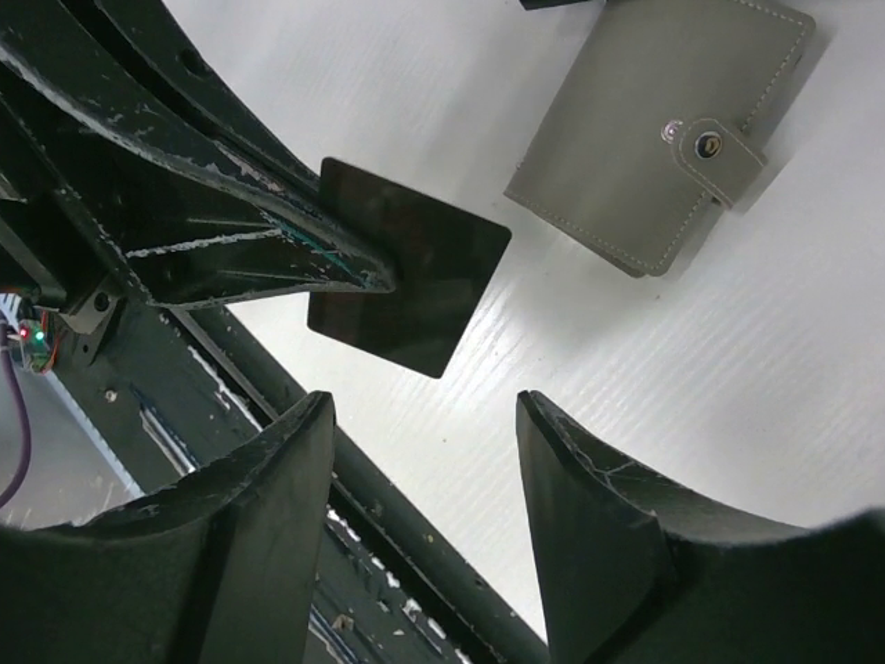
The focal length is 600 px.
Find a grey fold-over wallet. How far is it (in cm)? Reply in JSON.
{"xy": [642, 152], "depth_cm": 23.5}
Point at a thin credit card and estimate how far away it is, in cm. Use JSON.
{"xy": [405, 325], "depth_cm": 19.0}
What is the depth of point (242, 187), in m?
0.158
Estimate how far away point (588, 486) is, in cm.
8.7
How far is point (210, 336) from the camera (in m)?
0.384
